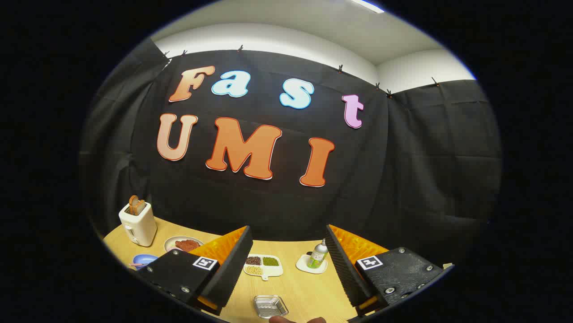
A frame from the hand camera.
What's the as-the-crow-flies distance from the spot at pixel (282, 65) to the coaster at (304, 263)?
A) 1.189 m
B) 0.559 m
A
How far does the camera sit from the coaster at (304, 263)?
A) 0.281 m
B) 0.159 m
C) 0.090 m
D) 0.496 m
D
What's the depth to the spot at pixel (330, 69)?
A) 0.735 m
B) 0.524 m
A
Depth check: is the spot at pixel (267, 177) in front of the spot at pixel (186, 246) from the camera's point of view?
A) No
B) Yes
A
Tell me the distance between the camera and the spot at pixel (344, 183).
A) 0.815 m
B) 1.242 m
A
How far is the spot at pixel (330, 69) from the spot at pixel (344, 183)?
A) 0.849 m
B) 0.280 m
C) 0.487 m
A
